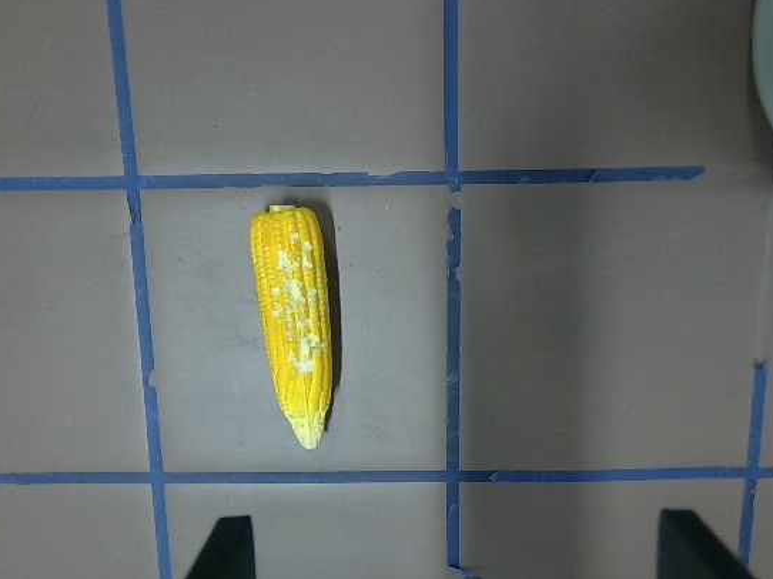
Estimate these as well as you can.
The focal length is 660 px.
Measure the width of the corn from the image. ~0.046 m
What's the overall length of the corn? ~0.182 m
